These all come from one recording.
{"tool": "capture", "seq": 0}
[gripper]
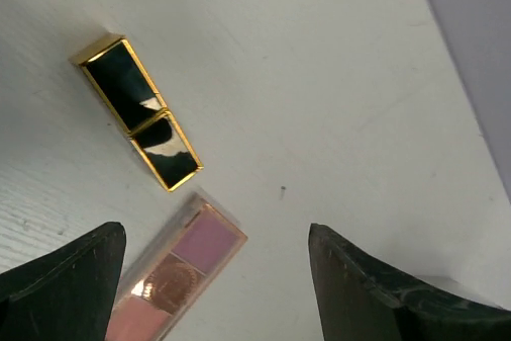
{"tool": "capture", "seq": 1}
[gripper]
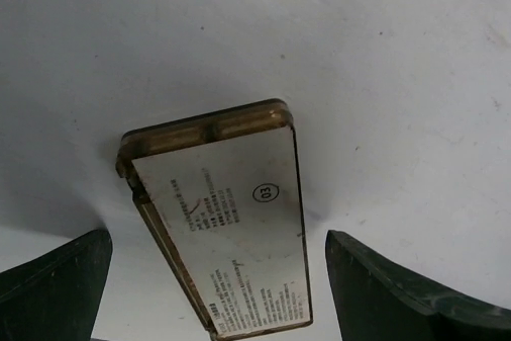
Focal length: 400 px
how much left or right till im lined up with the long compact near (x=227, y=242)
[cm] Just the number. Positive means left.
-0.5
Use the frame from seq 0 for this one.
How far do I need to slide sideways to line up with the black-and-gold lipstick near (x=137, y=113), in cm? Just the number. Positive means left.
3.6
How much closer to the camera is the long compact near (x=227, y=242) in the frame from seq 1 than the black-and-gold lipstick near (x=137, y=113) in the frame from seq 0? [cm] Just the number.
3.7
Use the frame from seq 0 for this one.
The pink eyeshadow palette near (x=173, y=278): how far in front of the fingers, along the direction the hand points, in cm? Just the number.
2.7
